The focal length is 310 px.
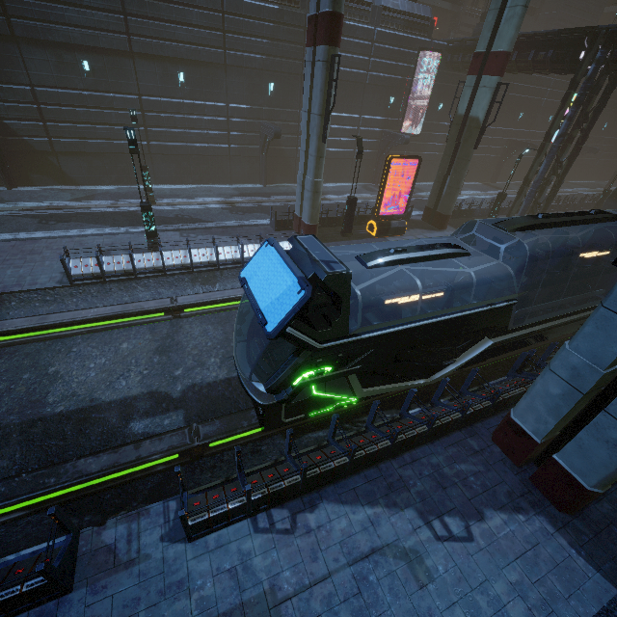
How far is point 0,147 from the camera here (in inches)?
789

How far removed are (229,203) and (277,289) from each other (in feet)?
62.1

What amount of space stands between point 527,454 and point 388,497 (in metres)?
3.75

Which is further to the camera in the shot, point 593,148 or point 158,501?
point 593,148

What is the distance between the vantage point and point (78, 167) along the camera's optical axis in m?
22.4

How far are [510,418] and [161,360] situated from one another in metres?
11.3

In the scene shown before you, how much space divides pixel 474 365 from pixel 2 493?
14.9m

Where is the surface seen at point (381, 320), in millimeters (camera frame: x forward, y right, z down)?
(7879, 1859, 308)

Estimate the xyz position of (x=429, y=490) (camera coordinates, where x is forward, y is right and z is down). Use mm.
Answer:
(7512, 2946, 4425)

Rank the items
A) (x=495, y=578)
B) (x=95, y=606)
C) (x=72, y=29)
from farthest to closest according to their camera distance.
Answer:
(x=72, y=29) → (x=495, y=578) → (x=95, y=606)

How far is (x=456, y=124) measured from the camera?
786 inches

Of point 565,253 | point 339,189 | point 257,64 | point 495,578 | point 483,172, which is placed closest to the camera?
point 495,578

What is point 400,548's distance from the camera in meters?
6.49

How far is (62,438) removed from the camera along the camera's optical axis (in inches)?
345

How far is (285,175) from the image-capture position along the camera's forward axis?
28.7m

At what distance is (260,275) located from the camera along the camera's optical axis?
7.07 meters

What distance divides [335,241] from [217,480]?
1505 cm

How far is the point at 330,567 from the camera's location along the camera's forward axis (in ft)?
20.1

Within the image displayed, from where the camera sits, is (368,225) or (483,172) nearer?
(368,225)

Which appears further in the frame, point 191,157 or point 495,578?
point 191,157

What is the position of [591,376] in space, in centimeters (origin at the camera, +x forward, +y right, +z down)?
(629, 577, 139)

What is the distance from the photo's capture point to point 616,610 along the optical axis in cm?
600

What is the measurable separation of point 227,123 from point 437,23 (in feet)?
108
